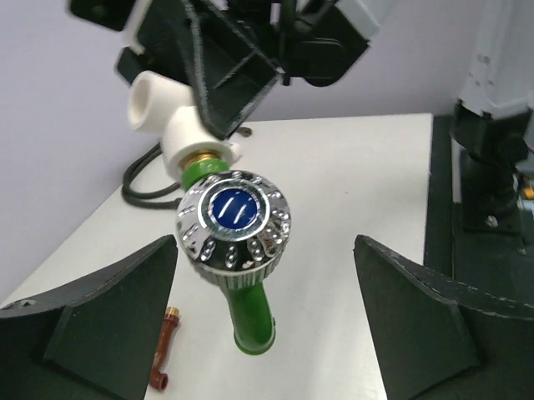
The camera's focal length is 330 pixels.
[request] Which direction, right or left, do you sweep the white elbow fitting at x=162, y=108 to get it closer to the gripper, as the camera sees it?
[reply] right
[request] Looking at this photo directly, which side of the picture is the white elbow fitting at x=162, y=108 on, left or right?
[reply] left
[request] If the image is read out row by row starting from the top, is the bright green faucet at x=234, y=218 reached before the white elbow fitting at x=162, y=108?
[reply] no
